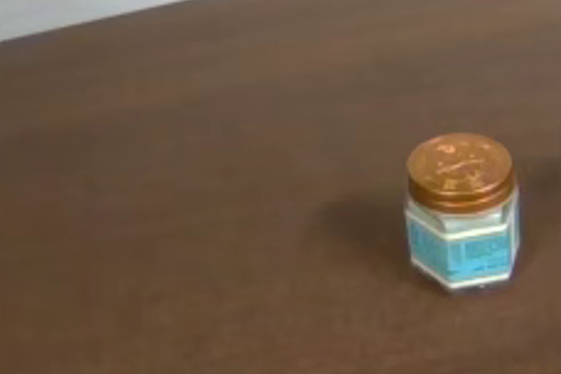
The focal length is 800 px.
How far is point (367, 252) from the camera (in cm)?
35.1
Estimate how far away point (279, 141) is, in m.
0.44
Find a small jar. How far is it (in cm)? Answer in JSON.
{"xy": [463, 239], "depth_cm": 30.2}
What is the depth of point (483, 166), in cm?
30.2
